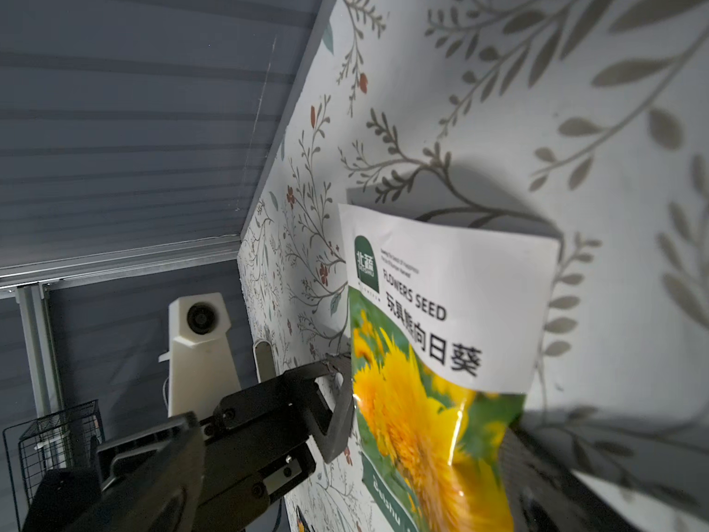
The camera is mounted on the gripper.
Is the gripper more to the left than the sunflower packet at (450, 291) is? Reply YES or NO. YES.
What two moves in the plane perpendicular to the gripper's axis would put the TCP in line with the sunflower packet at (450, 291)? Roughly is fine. The gripper should go 3 cm right and 4 cm up.
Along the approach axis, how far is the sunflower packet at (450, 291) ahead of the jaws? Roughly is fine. About 2 cm, forward only.
